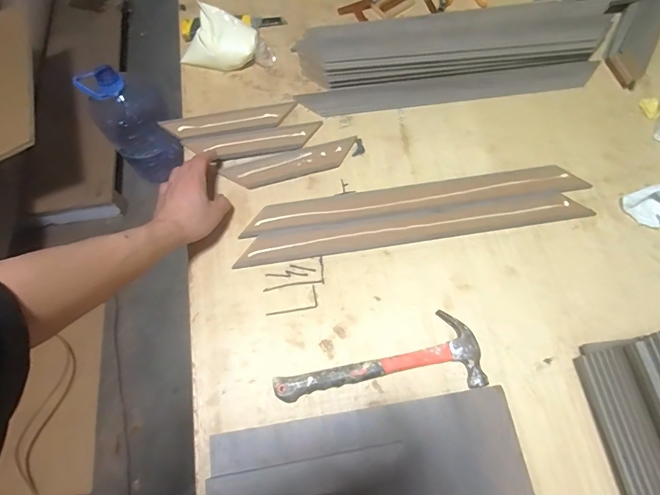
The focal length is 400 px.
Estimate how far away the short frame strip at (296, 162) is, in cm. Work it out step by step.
Endpoints: (221, 175), (356, 142)
Actual span ≈ 22.0 cm
Span in pixels = √((356 - 221)² + (175 - 142)²) = 139 px
Depth = focal length · actual span / span in pixels = 400 · 22.0 / 139 = 63.3 cm
